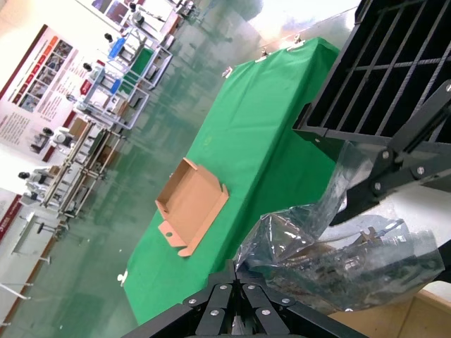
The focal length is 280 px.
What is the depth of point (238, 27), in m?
4.556
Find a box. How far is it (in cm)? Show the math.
Position in the image: (193, 197)
Edge pixels: (166, 238), (209, 172)
Span in the image = √((209 - 166)² + (238 - 172)²) = 79 px
Actual span ≈ 29.7 cm
Distance = focal length × actual span / span in the image = 280 × 29.7 / 79 = 105.3 cm
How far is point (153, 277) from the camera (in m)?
1.060
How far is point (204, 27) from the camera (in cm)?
625.4
